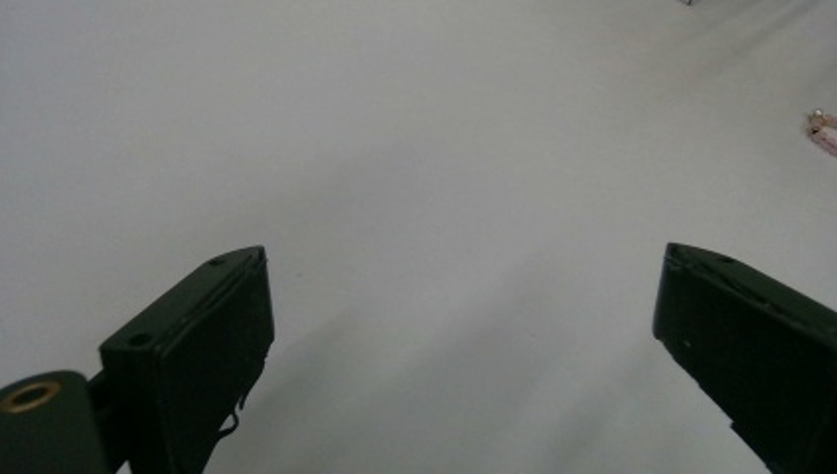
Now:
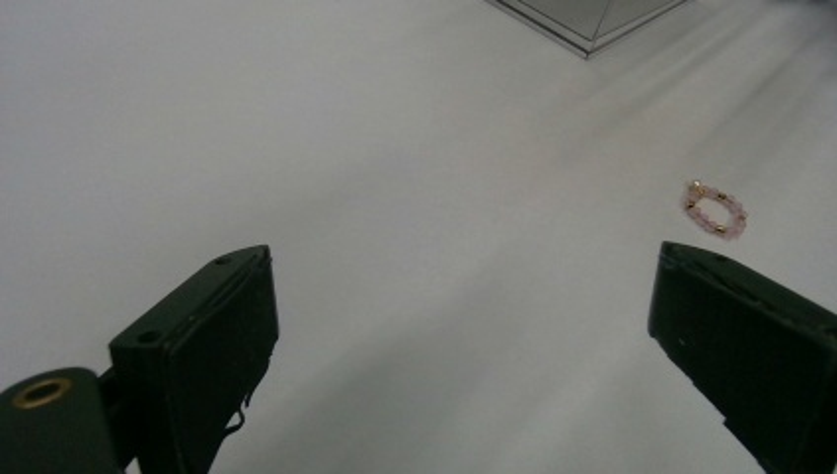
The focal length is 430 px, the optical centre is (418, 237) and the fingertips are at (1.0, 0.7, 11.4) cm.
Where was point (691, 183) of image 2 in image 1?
[811, 113]
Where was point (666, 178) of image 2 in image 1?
[779, 113]
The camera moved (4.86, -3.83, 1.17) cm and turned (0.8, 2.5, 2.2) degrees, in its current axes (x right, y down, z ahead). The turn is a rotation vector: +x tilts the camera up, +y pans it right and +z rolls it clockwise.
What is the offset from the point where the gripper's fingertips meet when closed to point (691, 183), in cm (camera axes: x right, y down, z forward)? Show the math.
Match in image 1: (811, 113)
Lens distortion: small
Corrected for the turn = (811, 113) rotated by (-0.8, -2.5, -2.2) degrees = (772, 110)
Parallax in x = 772 - 691 = 81 px
Pixels from centre = 772 - 418 = 354 px
Depth = (focal length * move right - pixels from centre * move ahead) / parallax = (430 * 4.86 - 354 * 1.17) / 81 = (2089.8 - 414.18) / 81 = 1675.62 / 81 = 20.7 cm
Right of the camera ~ 13.3 cm
Down from the camera ~ -2.6 cm
Offset = (right, down, depth) - fingertips = (13.3, -2.6, 20.7) - (1.0, 0.7, 11.4) = (12.3, -3.3, 9.3) cm
Would the fingertips close on that exact spot? no
